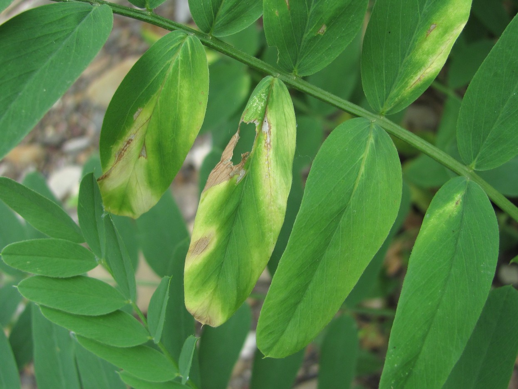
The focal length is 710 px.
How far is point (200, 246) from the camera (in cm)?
13.5
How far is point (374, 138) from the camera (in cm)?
13.8
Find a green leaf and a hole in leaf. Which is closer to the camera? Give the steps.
Green leaf: pixel (242, 209), depth ≈ 13.5 cm
Hole in leaf: pixel (244, 141), depth ≈ 16.1 cm
Depths: 13.5 < 16.1
Closer to the camera: green leaf
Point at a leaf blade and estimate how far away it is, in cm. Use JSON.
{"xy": [328, 230], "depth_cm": 13.1}
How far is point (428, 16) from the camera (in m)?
0.136
